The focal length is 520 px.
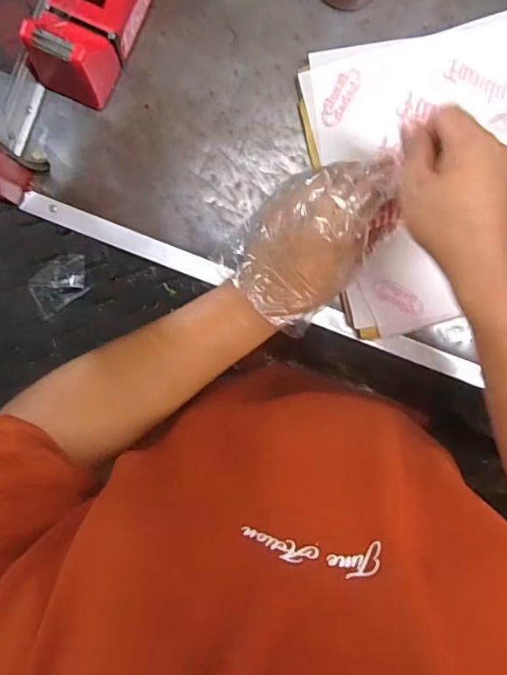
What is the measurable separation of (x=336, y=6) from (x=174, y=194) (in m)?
0.221

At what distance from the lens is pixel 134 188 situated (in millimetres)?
457

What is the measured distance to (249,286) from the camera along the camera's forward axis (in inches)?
16.67

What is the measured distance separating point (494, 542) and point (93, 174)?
0.411 m

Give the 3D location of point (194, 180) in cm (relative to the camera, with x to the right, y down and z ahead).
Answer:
(-5.5, -14.3, 46.3)

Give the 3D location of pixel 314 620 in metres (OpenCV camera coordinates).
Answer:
(0.027, 0.124, 0.237)

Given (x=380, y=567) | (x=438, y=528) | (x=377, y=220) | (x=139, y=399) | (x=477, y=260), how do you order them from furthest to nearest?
(x=377, y=220) > (x=139, y=399) > (x=477, y=260) > (x=438, y=528) > (x=380, y=567)

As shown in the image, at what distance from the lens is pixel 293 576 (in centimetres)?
26.0

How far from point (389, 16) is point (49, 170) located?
0.342 metres

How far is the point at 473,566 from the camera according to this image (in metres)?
0.269

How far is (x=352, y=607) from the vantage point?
0.245 m

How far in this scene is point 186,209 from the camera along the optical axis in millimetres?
465

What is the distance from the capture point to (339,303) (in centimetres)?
48.2

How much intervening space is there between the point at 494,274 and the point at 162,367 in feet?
0.807

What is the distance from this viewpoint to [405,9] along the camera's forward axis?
46.4 cm

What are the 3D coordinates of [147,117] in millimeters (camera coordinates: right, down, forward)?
(-96, -200, 456)

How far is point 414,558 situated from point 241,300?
0.753 feet

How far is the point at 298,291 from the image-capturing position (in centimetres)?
41.7

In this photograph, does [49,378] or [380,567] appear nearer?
[380,567]

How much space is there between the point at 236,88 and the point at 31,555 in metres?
0.399

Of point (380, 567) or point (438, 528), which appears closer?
point (380, 567)

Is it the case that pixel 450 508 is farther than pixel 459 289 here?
No

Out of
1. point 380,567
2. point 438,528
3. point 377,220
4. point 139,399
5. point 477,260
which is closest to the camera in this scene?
point 380,567
